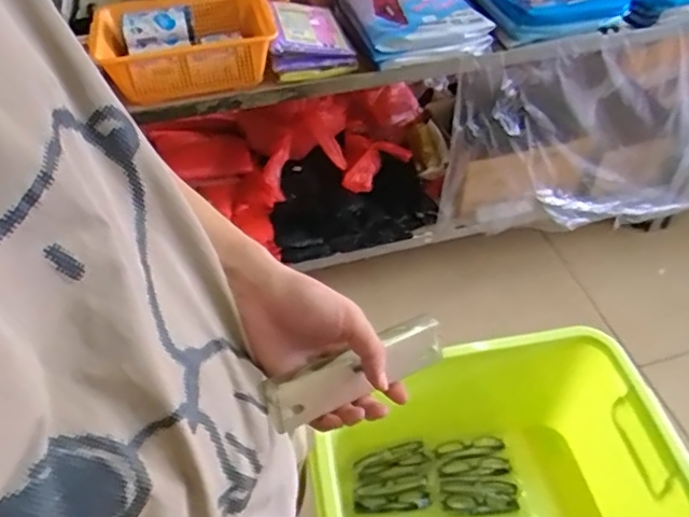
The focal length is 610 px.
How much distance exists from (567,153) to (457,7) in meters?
0.602

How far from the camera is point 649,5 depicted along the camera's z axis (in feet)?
4.569

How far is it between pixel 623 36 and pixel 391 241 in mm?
797

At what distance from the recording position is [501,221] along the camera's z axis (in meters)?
1.836

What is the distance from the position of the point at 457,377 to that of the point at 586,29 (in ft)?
2.901

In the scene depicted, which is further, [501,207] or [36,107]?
[501,207]

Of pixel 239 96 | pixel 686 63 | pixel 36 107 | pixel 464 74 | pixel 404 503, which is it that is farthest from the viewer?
pixel 686 63

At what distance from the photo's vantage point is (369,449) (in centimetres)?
114.5

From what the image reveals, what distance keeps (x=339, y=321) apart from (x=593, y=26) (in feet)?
4.251

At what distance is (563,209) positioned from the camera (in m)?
1.806

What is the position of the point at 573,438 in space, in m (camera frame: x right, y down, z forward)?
(0.438, 0.344, 1.165)

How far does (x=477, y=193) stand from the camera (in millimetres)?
1846

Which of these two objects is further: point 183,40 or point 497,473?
point 183,40

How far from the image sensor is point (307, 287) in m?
0.452

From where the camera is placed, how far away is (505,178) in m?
1.759

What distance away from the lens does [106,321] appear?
0.321 metres

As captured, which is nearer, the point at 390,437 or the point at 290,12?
the point at 390,437

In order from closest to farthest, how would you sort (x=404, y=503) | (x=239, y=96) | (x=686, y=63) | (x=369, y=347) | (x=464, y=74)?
(x=369, y=347) < (x=404, y=503) < (x=239, y=96) < (x=464, y=74) < (x=686, y=63)

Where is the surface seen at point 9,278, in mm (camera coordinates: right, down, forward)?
(-152, 9, 279)

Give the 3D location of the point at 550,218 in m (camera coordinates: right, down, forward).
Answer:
(0.639, -0.126, 1.862)

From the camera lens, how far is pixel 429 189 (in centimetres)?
189.7

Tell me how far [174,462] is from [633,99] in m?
1.770

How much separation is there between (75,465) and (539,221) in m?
1.753
